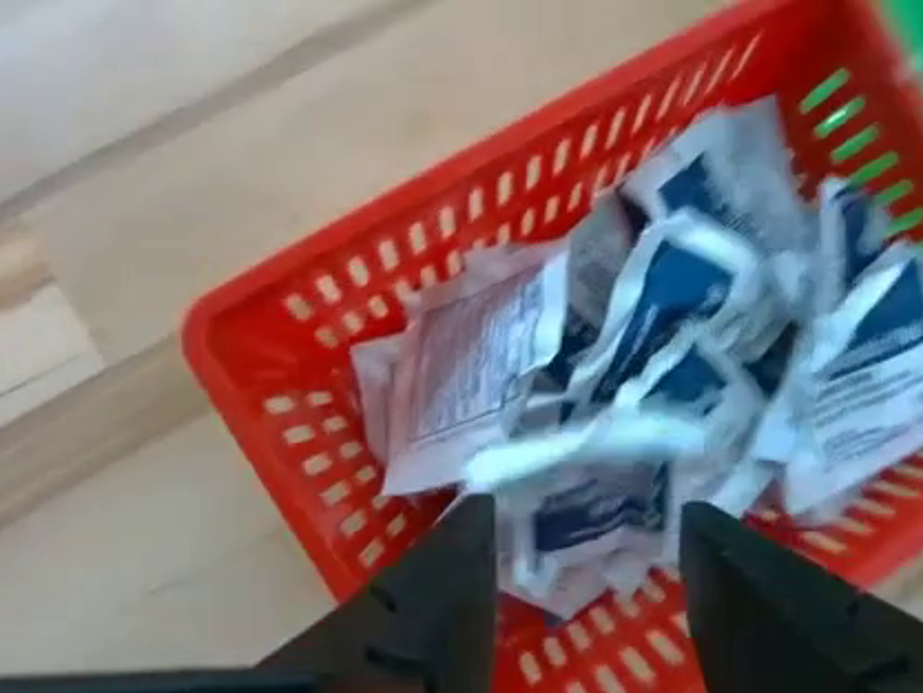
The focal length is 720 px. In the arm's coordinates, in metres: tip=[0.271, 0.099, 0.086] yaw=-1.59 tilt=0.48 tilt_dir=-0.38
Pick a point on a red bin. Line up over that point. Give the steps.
Red bin: pixel (297, 366)
Spot straight below the gripper: (549, 517)
Gap right in the image ≈ -0.054 m
Gap up in the image ≈ 0.033 m
Image right, in the arm's axes = (cos(yaw), sin(yaw)) = (cos(-1.59), sin(-1.59)) = (-0.019, -1.000)
Image up, in the arm's axes = (-sin(yaw), cos(yaw)) = (1.000, -0.019)
Move = gap right * image right + gap up * image up = -0.054 * (-0.019, -1.000) + 0.033 * (1.000, -0.019) = (0.034, 0.053) m
Target = tip + move = (0.271, 0.099) + (0.034, 0.053) = (0.305, 0.152) m
Distance to move = sqrt(0.034^2 + 0.053^2) = 0.063 m
Lined up already (within 0.02 m)? 0.063 >= 0.02, so no
